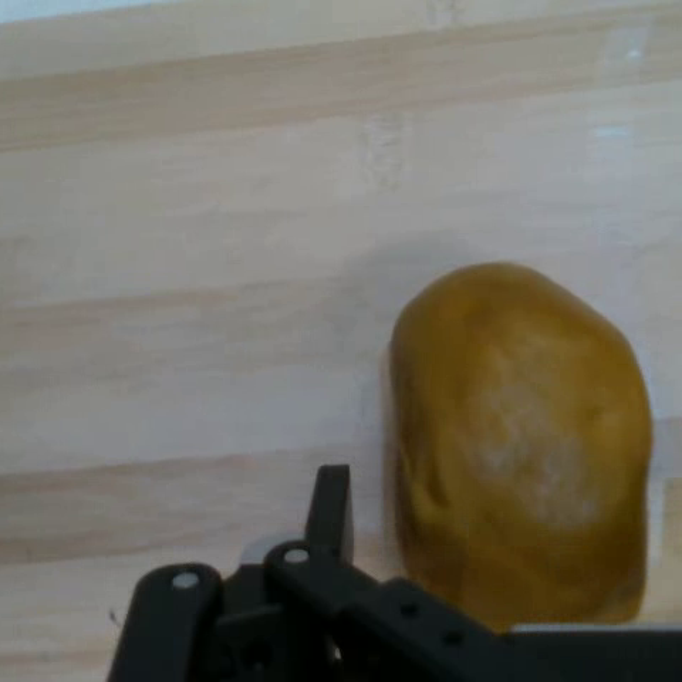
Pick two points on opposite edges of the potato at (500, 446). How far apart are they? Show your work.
True size ~ 5.8 cm
Edge pixels: (392, 446), (652, 446)
Size in the image = 652 - 392 = 260 px
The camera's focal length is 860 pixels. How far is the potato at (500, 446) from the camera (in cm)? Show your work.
Distance from the camera = focal length * true size / size in the image = 860 * 5.8 / 260 = 19.2 cm
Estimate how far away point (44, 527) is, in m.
0.24
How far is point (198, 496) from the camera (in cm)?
23.8
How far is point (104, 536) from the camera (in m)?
0.24
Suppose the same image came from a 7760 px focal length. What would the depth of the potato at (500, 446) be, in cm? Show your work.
Distance from the camera = focal length * true size / size in the image = 7760 * 5.8 / 260 = 173.1 cm
